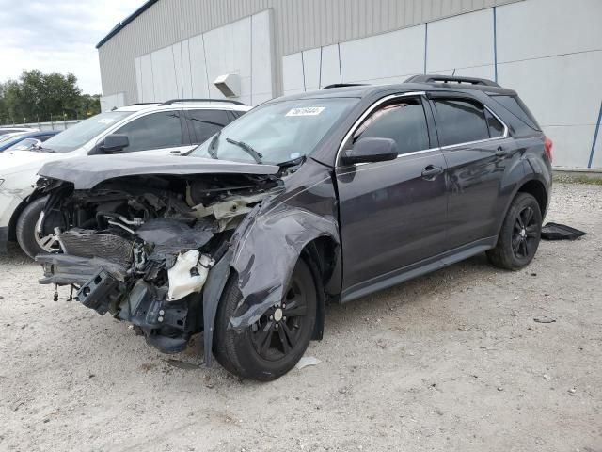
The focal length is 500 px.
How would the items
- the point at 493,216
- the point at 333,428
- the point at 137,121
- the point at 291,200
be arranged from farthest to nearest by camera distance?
the point at 137,121 > the point at 493,216 > the point at 291,200 > the point at 333,428

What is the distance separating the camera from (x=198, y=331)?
2.98m

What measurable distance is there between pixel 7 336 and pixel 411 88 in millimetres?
3763

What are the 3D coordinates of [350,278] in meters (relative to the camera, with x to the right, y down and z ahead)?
(0.34, 0.36, 3.47)

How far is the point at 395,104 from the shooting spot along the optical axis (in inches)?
155

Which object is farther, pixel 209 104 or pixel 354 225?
pixel 209 104

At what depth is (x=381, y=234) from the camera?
3.60m

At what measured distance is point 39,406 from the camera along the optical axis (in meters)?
2.96

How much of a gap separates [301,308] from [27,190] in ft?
12.9

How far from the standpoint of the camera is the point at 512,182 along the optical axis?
473 cm

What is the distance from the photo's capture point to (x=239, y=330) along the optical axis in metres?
2.72

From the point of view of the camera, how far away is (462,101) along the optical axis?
4.55m

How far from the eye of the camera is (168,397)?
118 inches

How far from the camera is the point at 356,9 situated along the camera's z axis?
45.6 ft

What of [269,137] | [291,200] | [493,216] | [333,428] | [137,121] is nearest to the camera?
[333,428]

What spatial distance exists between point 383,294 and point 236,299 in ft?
6.75

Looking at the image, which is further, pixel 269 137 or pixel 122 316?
pixel 269 137

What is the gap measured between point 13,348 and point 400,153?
10.7ft

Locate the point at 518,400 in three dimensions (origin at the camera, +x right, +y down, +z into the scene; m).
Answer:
(1.24, 1.00, 2.88)

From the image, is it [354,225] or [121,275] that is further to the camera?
[354,225]

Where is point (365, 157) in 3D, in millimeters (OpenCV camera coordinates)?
(424, -449, 3312)

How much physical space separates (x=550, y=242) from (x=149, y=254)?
499cm

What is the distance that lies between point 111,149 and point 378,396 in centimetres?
421
